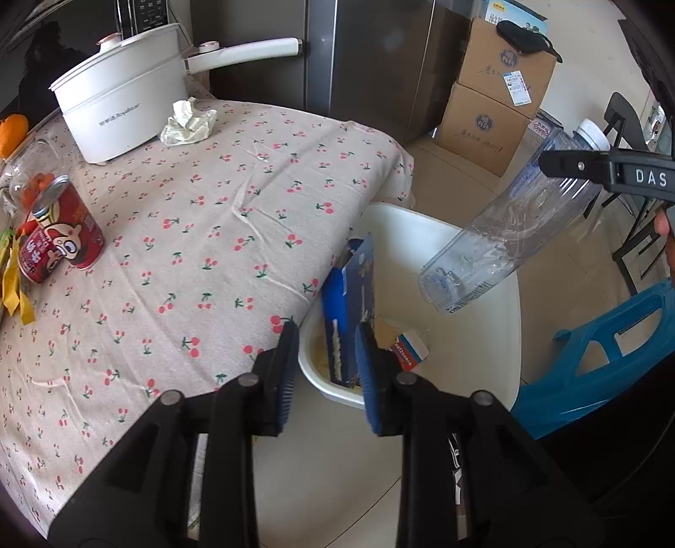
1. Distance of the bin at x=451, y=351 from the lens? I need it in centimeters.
about 34.9 cm
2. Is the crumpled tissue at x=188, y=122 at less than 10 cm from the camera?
no
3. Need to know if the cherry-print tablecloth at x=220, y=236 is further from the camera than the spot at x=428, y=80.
no
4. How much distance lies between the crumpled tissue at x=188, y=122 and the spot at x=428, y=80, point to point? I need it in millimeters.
about 771 mm
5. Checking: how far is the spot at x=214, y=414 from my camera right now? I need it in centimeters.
about 6.0 cm
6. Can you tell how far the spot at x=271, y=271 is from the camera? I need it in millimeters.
about 183 mm
